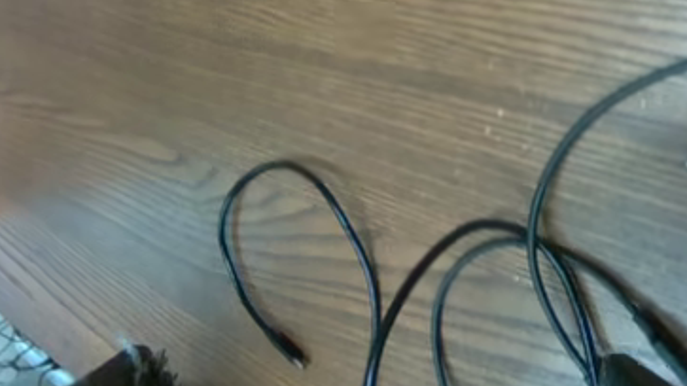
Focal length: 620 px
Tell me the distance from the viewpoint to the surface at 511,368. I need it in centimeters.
Roughly 30.4 cm

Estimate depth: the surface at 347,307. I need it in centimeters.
Roughly 37.1 cm

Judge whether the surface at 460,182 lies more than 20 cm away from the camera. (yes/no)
Yes

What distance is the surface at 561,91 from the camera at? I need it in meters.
Roughly 0.264 m

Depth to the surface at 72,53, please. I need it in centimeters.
Roughly 53.0 cm

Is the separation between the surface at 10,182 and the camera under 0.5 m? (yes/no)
No

